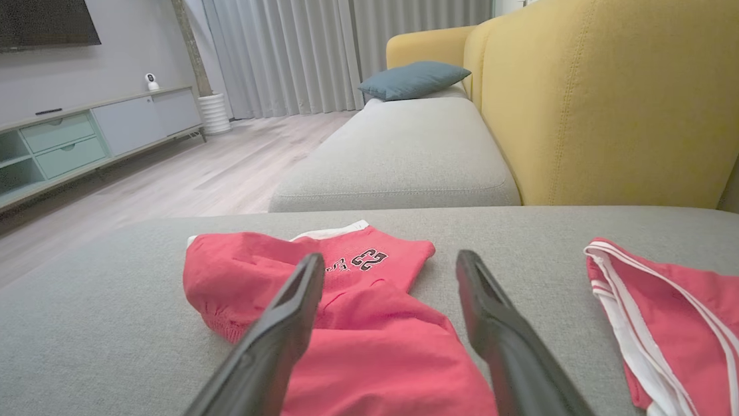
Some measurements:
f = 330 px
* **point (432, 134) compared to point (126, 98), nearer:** Point (432, 134)
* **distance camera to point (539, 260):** 33.0 cm
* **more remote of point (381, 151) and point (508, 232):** Point (381, 151)
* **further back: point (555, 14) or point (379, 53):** Point (379, 53)
